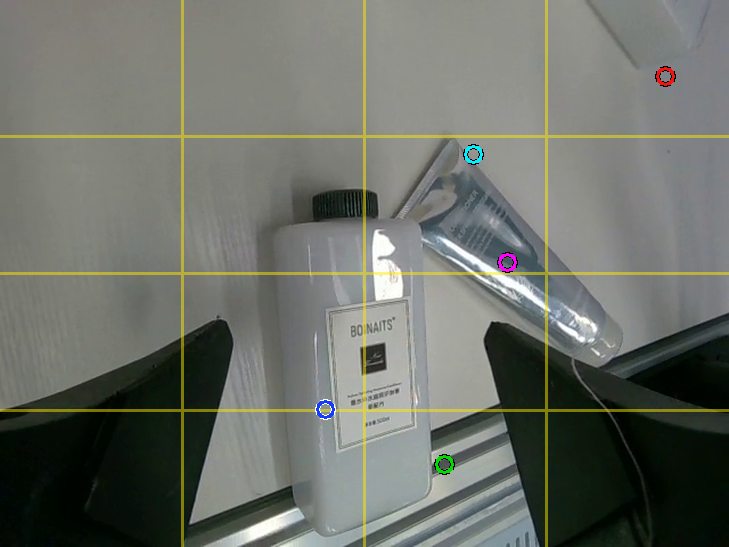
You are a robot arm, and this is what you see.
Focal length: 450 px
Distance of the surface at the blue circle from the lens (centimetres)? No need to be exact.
22 cm

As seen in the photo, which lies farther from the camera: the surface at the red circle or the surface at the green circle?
The surface at the red circle

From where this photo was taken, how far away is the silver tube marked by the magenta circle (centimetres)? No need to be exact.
31 cm

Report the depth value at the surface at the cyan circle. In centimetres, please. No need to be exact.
32 cm

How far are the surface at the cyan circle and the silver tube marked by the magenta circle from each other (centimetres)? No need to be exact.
8 cm

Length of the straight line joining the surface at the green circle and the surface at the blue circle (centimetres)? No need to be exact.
14 cm

